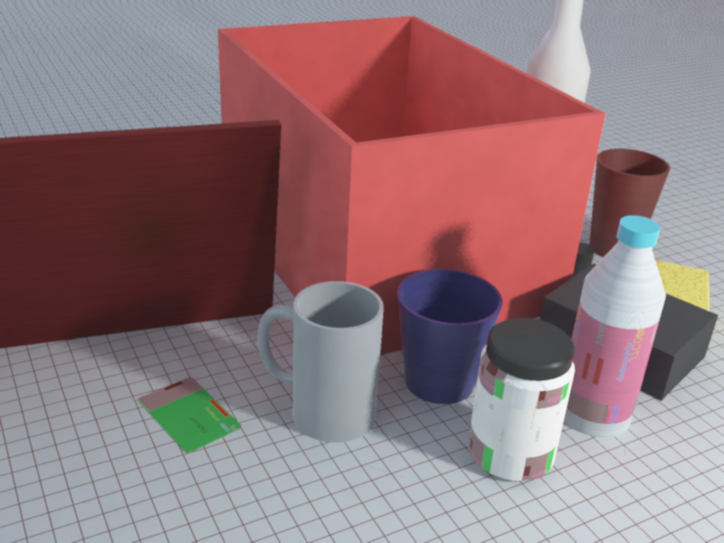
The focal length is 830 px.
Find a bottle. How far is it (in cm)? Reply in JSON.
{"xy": [615, 331], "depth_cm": 65.8}
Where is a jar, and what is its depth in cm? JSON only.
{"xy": [521, 398], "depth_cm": 61.4}
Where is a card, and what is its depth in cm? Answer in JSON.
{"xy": [189, 414], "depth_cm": 71.1}
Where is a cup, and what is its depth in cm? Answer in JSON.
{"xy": [623, 192], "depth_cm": 93.2}
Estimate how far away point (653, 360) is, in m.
0.75
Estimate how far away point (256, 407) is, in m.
0.72
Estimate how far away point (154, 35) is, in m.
1.73
